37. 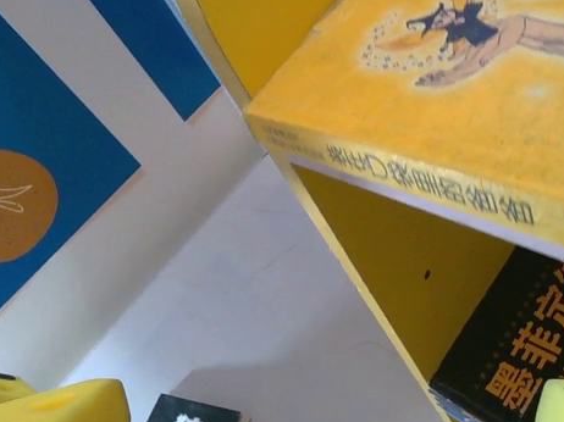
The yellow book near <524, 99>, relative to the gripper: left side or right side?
That's right.
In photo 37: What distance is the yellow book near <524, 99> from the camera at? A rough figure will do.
About 11 cm from the camera.
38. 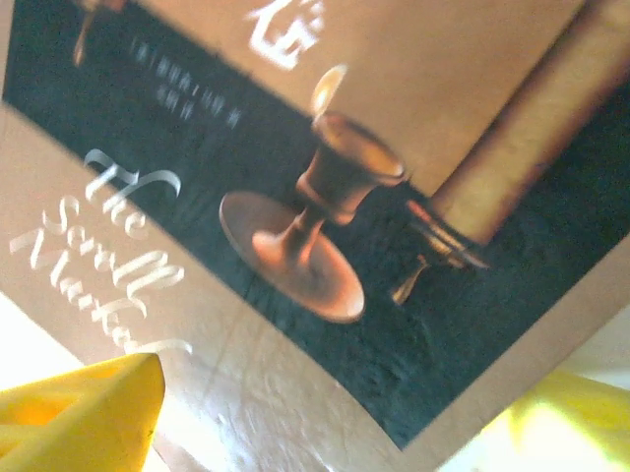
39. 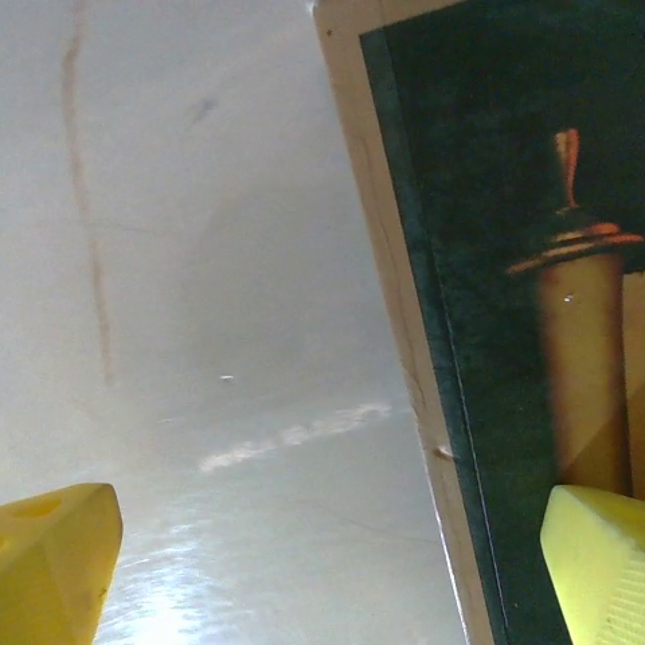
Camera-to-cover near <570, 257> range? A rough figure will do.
I'd say 8 cm.
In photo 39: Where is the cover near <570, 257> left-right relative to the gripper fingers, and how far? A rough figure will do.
4 cm to the right.
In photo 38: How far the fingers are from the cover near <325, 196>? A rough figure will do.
The gap is 4 cm.
